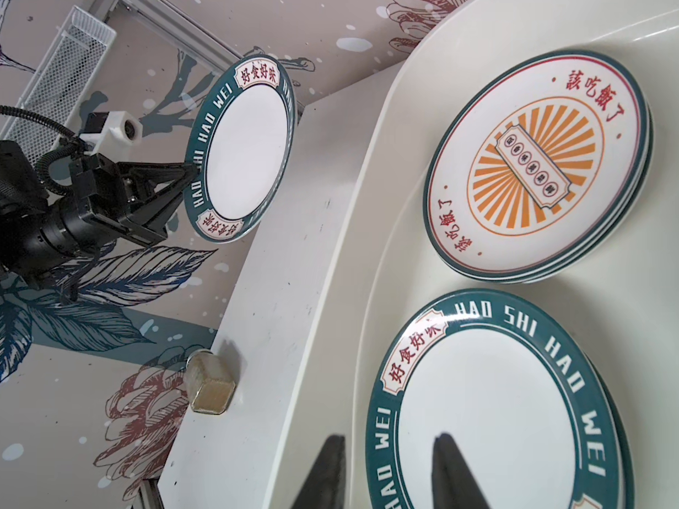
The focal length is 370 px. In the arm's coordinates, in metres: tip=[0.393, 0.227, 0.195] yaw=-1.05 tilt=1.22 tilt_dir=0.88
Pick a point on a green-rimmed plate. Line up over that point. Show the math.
Green-rimmed plate: pixel (486, 374)
Where the gripper would land: (600, 486)
Error right in the image ≈ -0.060 m
Error up in the image ≈ 0.066 m
Image right, in the arm's axes = (cos(yaw), sin(yaw)) = (cos(-1.05), sin(-1.05)) = (0.498, -0.867)
Image up, in the arm's axes = (-sin(yaw), cos(yaw)) = (0.867, 0.498)
Move = error right × image right + error up × image up = -0.060 × (0.498, -0.867) + 0.066 × (0.867, 0.498) = (0.027, 0.085) m
Target = tip + move = (0.393, 0.227) + (0.027, 0.085) = (0.420, 0.312) m
Distance to move = √(0.027² + 0.085²) = 0.089 m
Lined up already (within 0.02 m)? 0.089 ≥ 0.02, so no
